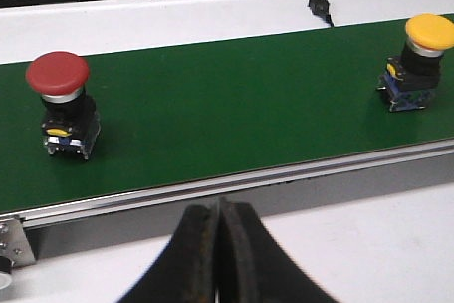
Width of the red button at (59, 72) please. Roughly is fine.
0.04 metres

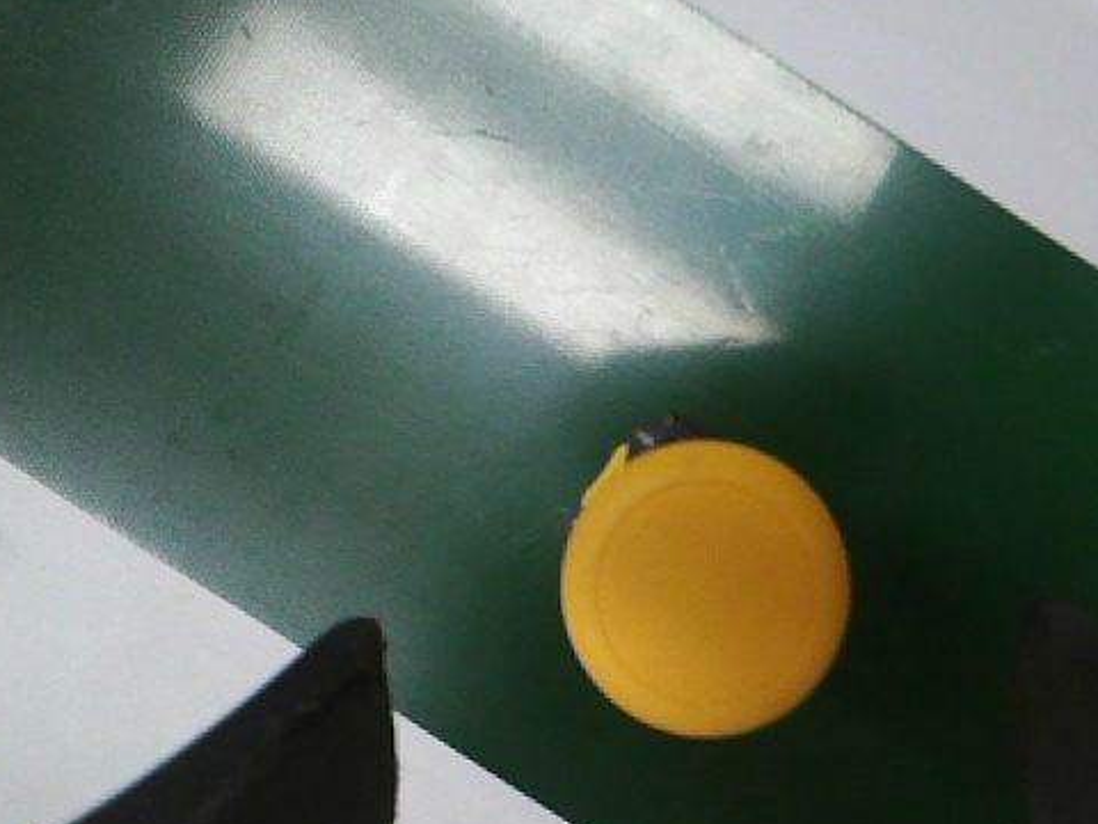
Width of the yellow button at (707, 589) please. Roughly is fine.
0.04 metres

